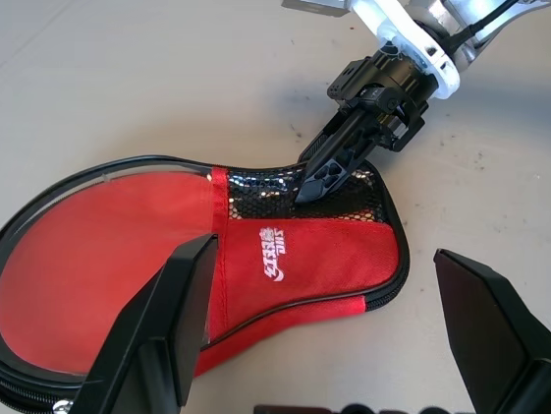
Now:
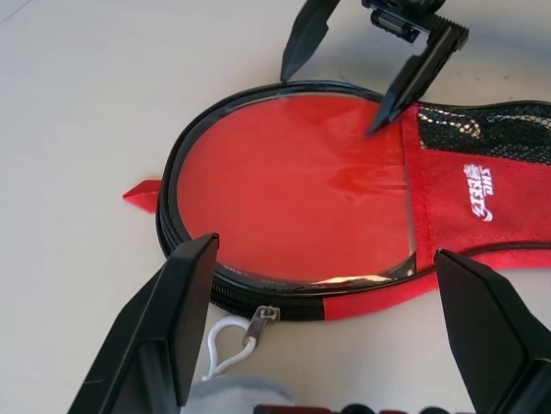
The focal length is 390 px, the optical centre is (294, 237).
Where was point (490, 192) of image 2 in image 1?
[283, 251]
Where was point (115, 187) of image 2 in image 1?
out of view
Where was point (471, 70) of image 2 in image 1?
[295, 126]
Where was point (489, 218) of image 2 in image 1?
[280, 278]
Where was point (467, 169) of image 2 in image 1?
[262, 232]
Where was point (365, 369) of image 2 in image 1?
out of view
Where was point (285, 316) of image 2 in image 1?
hidden
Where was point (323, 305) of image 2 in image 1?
hidden
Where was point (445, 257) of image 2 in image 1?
on the gripper
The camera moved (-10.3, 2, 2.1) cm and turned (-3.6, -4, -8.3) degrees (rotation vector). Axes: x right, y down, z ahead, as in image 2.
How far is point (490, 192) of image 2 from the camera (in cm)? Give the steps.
Match in image 1: (283, 251)
Lens distortion: small
Without the rotation = (283, 251) rotated by (3.6, 4, 8.3) degrees = (310, 227)
Parallax in x = 310 - 490 = -180 px
Pixels from centre = 310 - 294 = 16 px
Depth = (focal length * move right - pixels from centre * move ahead) / parallax = (390 * (-10.3) - 16 * 2.1) / (-180) = (-4017 - 33.6) / (-180) = -4050.6 / (-180) = 22.5 cm
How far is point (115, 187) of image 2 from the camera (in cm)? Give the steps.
Match in image 1: out of view, so can't triangulate
Depth by eye: about 27.3 cm
